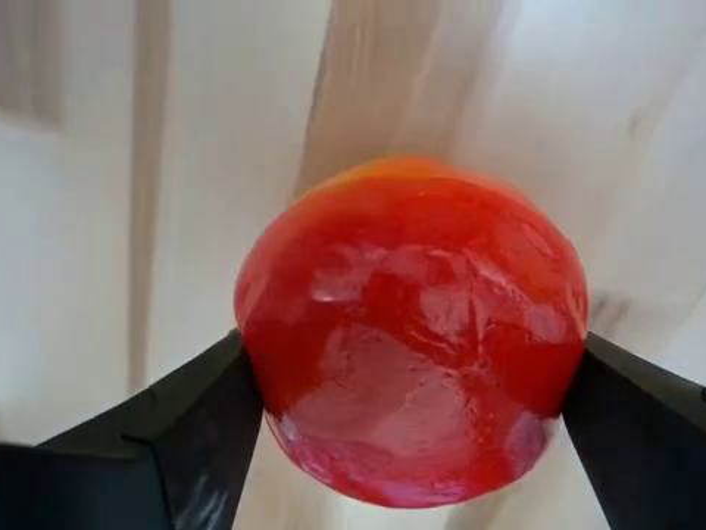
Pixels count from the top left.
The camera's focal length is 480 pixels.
[request] Does the glossy red fruit near 411,331 or the point at 649,252 sit farther from the camera?
[reply] The point at 649,252.
[request] Which is at a greater distance from the camera, the point at 339,50 or the point at 574,211?
[reply] The point at 574,211.
[request] Of the point at 171,230 and the point at 118,368, which sits deeper in the scene?
[reply] The point at 118,368.
[request] Quick check: how far is the glossy red fruit near 411,331 from the point at 574,211 (cm)? A rough figure will do.
[reply] 8 centimeters.
[request] How far is the point at 191,277 from where the picture was taken (cm)? A rough figure will do.
[reply] 14 centimeters.
[request] How far is the point at 191,277 located from the point at 118,368 (cm)? A rough figure will do.
[reply] 5 centimeters.
